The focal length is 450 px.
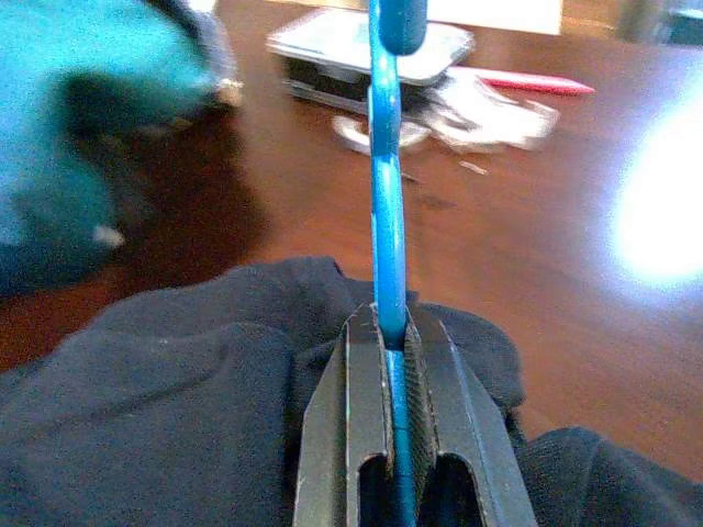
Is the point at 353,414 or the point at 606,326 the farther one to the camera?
the point at 606,326

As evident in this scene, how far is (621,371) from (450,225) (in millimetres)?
128

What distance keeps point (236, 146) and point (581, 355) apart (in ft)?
0.988

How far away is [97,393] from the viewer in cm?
12.8

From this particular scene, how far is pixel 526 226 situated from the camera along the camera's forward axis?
0.282m

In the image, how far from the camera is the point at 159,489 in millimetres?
109

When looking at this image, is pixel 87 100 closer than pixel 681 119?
Yes

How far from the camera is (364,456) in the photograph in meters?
0.064

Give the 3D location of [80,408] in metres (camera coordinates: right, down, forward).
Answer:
(-0.075, 0.043, 0.125)

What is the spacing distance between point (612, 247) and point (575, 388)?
4.04 inches

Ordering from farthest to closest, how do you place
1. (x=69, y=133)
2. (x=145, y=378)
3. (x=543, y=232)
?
1. (x=543, y=232)
2. (x=69, y=133)
3. (x=145, y=378)

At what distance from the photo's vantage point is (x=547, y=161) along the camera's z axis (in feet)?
1.089

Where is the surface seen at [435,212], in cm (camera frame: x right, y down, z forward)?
(5.9, -2.9, 30.1)

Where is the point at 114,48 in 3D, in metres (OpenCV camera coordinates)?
(-0.101, -0.089, 0.193)

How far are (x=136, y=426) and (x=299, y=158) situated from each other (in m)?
0.276

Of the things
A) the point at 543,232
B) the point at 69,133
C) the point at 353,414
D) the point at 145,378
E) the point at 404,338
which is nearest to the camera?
the point at 353,414

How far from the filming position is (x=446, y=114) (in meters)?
0.369

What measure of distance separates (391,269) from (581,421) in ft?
0.473

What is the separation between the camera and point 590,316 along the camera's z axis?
0.742 ft

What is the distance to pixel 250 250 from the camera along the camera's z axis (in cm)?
28.9

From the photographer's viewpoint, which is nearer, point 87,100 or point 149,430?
point 149,430

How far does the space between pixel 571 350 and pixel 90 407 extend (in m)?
0.201

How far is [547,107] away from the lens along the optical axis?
0.390 metres
